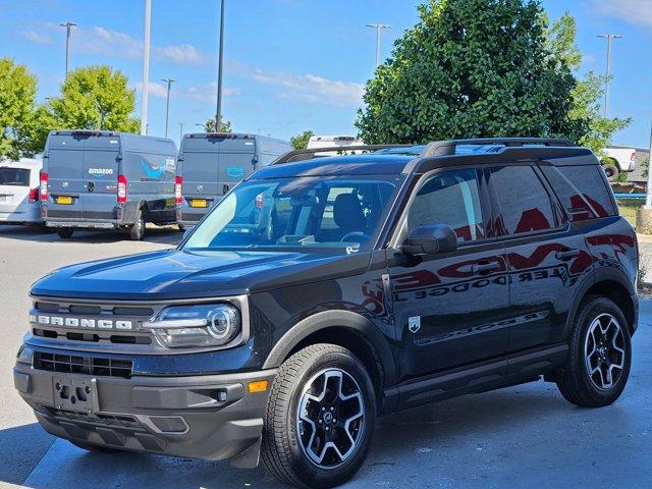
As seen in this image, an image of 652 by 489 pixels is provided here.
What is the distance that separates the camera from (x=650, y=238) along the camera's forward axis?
81.7 feet

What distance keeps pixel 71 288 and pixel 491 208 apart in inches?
105

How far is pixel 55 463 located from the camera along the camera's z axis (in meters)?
5.93

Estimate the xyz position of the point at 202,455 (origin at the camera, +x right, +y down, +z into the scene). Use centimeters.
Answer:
(-59, 101, 492)

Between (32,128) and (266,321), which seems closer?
(266,321)

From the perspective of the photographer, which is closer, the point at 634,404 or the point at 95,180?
the point at 634,404

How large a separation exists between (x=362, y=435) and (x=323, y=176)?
169 centimetres

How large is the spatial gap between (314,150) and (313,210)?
1257mm

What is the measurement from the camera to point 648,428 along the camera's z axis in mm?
6578

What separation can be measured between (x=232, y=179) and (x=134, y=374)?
1837 centimetres

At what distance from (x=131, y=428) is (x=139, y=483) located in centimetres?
71

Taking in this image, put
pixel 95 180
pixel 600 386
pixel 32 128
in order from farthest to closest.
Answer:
pixel 32 128 → pixel 95 180 → pixel 600 386

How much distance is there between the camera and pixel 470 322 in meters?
6.07

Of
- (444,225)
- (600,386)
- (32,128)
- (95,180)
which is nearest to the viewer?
(444,225)

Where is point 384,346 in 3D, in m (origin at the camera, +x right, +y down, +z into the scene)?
(0.32, 0.55, 5.54)

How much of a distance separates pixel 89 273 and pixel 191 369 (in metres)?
0.97

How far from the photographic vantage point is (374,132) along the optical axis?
574 inches

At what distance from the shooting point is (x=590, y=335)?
706cm

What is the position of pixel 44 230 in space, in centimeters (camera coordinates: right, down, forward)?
(-750, -37, 2741)

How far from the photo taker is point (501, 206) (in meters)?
6.53

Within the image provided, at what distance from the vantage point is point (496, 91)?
1384cm

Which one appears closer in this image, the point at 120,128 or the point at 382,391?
the point at 382,391

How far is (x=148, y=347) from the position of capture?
4910mm
